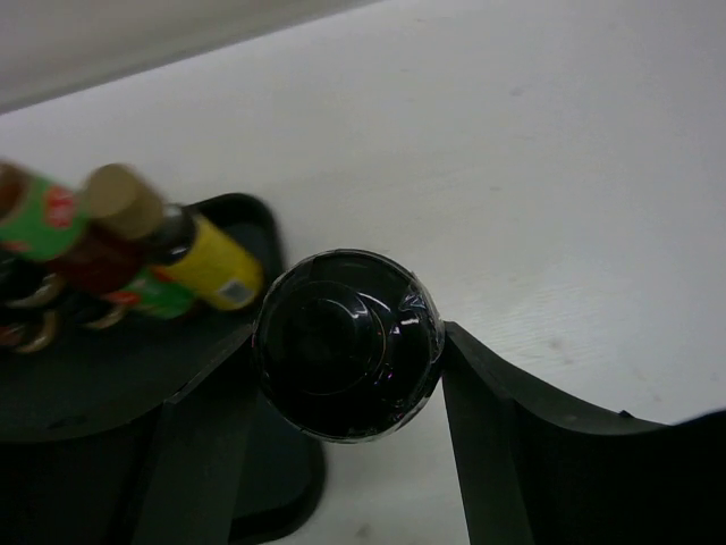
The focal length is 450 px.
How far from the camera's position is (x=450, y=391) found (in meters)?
0.130

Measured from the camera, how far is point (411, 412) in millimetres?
120

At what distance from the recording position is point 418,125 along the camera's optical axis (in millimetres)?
364

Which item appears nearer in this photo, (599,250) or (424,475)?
(424,475)

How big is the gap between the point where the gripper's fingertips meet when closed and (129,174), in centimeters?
13.1

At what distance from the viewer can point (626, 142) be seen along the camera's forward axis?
13.12 inches

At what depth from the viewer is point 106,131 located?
1.347 feet

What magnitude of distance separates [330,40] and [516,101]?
0.584 feet

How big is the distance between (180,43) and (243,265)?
282 millimetres

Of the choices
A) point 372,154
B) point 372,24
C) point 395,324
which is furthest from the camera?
point 372,24

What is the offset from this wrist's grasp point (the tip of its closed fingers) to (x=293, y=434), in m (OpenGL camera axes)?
(-0.043, -0.087, -0.150)

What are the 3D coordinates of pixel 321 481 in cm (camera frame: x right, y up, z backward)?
(-2.8, -13.2, -28.5)

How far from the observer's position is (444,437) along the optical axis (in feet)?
0.942

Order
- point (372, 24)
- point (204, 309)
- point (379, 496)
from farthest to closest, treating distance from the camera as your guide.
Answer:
point (372, 24)
point (204, 309)
point (379, 496)

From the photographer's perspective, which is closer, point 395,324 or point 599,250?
point 395,324

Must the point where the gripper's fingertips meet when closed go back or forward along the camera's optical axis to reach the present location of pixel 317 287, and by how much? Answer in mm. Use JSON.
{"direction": "back", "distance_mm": 29}

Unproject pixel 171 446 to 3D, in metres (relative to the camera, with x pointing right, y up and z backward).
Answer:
(-0.035, -0.031, -0.080)

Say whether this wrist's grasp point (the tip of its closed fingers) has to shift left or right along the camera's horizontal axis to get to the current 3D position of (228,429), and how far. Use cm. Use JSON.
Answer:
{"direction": "left", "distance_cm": 2.9}

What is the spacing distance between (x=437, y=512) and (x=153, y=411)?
0.245 meters

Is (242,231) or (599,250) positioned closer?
(599,250)

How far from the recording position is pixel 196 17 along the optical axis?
421 mm

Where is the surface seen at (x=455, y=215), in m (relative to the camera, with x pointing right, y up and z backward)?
(0.068, 0.046, -0.334)

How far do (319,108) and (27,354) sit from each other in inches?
12.16

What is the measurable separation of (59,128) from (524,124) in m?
0.424

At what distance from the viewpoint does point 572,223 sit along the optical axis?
0.319m

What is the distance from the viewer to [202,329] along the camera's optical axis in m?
0.333

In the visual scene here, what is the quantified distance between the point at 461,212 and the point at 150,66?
13.42 inches
